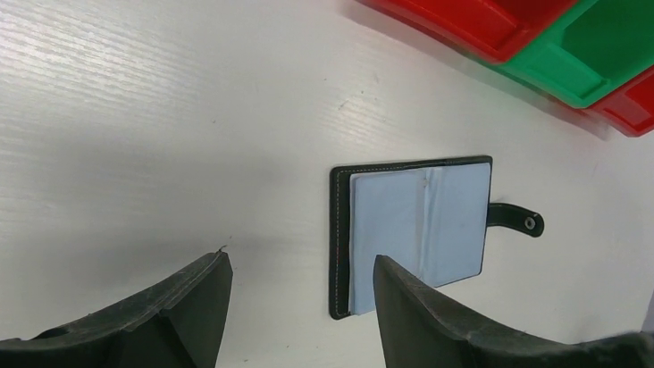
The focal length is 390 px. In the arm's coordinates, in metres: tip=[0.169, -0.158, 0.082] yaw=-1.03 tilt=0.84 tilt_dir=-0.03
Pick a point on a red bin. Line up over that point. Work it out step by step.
Red bin: pixel (492, 27)
Going straight down, the gripper lands at: (233, 224)
Error right in the image ≈ 0.150 m
Error up in the image ≈ 0.112 m
Image right, in the arm's axes = (cos(yaw), sin(yaw)) = (cos(-1.03), sin(-1.03)) = (0.515, -0.857)
Image up, in the arm's axes = (-sin(yaw), cos(yaw)) = (0.857, 0.515)
Move = error right × image right + error up × image up = 0.150 × (0.515, -0.857) + 0.112 × (0.857, 0.515) = (0.173, -0.071) m
Target = tip + move = (0.169, -0.158) + (0.173, -0.071) = (0.342, -0.229) m
Distance to move = √(0.173² + (-0.071)²) = 0.187 m
Lined up already (within 0.02 m)? 0.187 ≥ 0.02, so no
